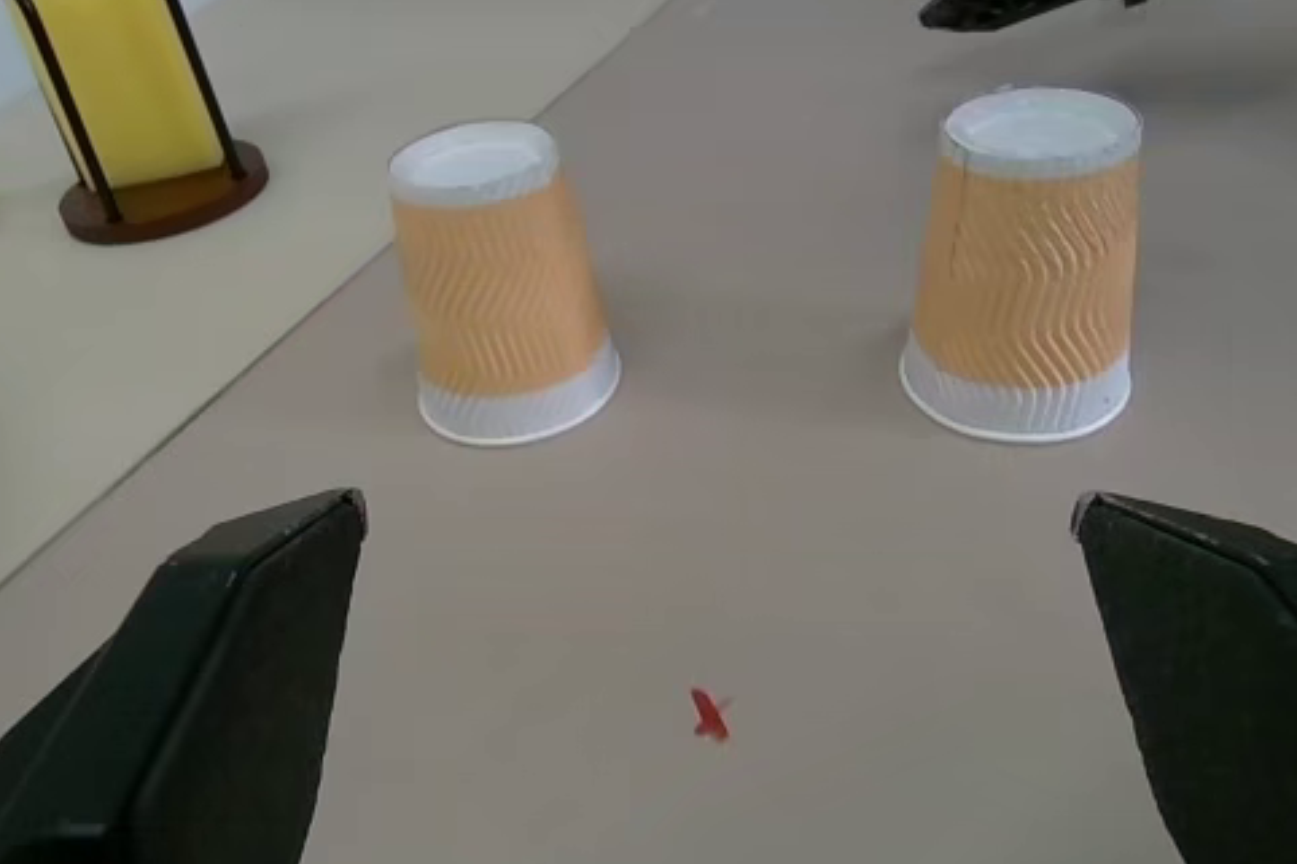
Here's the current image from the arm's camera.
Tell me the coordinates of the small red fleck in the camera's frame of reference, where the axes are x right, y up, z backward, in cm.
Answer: [1.8, -5.9, -24.8]
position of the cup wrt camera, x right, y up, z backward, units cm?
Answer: [10.7, 3.7, -29.4]
